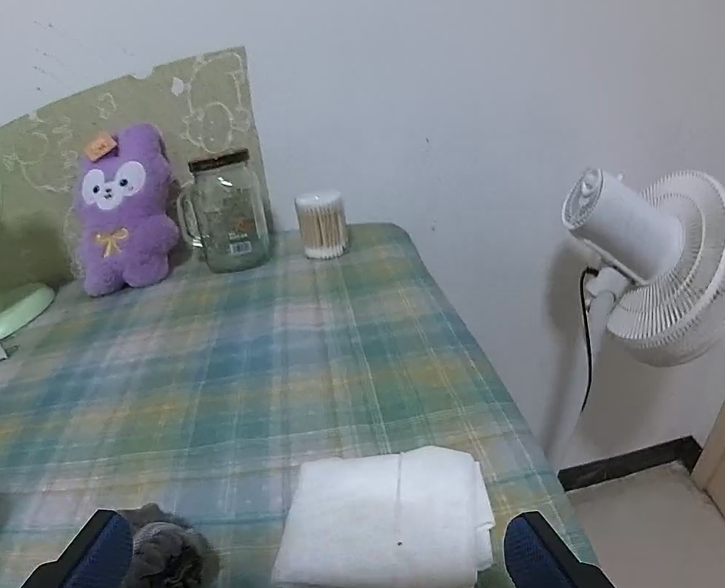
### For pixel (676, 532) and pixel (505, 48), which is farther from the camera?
Pixel (676, 532).

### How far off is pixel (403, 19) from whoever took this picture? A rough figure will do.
21 in.

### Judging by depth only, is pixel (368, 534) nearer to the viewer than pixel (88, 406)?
Yes.

